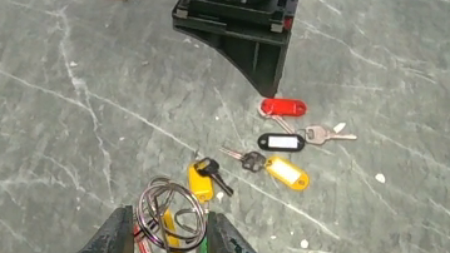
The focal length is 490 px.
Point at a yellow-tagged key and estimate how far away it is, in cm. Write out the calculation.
Pixel: (283, 170)
Edge pixels: (267, 159), (307, 186)
Apparent span = sqrt((307 - 267)^2 + (186 - 159)^2) = 48 px
Actual span: about 4.8 cm
Distance = focal length * actual span / apparent span = 490 * 4.8 / 48 = 49.0 cm
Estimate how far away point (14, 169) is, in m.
0.542
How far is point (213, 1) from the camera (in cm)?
39.7
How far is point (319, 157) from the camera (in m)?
0.508
